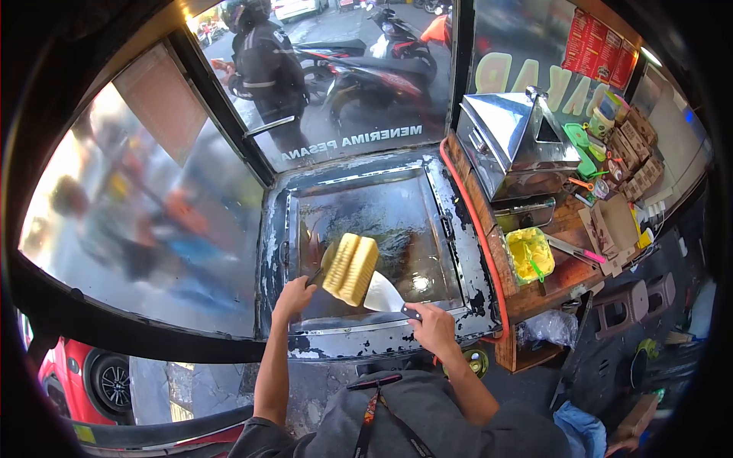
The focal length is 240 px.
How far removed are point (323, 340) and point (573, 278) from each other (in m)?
0.811

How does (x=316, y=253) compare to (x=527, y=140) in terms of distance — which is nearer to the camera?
(x=527, y=140)

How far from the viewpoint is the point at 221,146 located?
1.117 meters

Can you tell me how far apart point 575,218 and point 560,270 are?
0.271m

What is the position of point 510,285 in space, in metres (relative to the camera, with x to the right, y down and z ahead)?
(0.373, 0.160, 0.502)

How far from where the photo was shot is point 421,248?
70.5 centimetres

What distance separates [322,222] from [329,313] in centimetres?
30.6

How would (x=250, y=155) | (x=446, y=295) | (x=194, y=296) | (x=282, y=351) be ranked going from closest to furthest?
(x=282, y=351), (x=446, y=295), (x=250, y=155), (x=194, y=296)

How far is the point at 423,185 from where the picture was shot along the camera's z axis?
2.643ft

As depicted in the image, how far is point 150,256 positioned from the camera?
2.899ft

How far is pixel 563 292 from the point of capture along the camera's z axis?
0.531 meters

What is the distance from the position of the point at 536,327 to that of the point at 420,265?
1.682 ft

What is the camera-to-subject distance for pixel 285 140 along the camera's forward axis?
106.7 cm

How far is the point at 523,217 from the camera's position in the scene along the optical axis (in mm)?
612

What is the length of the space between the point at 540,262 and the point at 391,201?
0.525 meters

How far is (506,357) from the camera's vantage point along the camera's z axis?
59.9 centimetres

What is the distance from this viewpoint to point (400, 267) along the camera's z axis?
2.242 ft

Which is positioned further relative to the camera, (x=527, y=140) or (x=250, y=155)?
(x=250, y=155)

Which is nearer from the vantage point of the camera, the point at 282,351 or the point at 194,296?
the point at 282,351

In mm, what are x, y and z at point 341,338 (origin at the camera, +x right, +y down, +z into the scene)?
(-63, 317, 588)

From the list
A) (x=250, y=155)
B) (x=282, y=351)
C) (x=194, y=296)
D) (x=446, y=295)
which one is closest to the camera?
(x=282, y=351)

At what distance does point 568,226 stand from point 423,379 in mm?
743

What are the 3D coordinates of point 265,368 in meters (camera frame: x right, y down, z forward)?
(-0.191, 0.280, 0.360)
